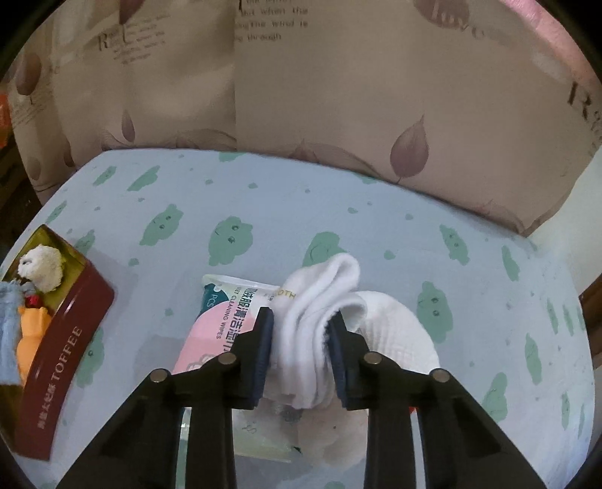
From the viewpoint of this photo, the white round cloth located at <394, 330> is 0.14 m away.
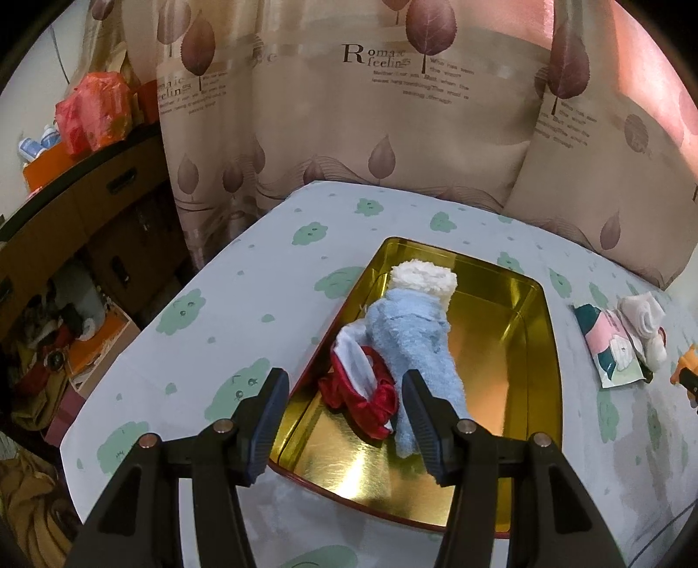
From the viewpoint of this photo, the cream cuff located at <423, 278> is 0.22 m away.
